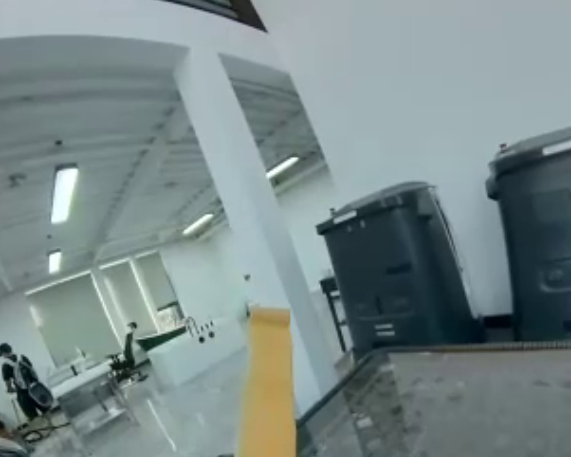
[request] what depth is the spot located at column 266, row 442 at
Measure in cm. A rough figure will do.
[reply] It's 8 cm away.
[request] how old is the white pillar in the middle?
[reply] Can't tell the pillar's age from a photo.
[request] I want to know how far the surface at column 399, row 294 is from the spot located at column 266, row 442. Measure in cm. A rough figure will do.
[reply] Close to 133 cm.
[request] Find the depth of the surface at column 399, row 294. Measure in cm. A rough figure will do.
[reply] Maybe 127 cm.
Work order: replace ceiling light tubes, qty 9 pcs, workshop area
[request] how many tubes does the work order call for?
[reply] 9 pcs
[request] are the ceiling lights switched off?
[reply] No, they're on.
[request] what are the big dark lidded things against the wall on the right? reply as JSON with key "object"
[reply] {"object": "trash bins"}
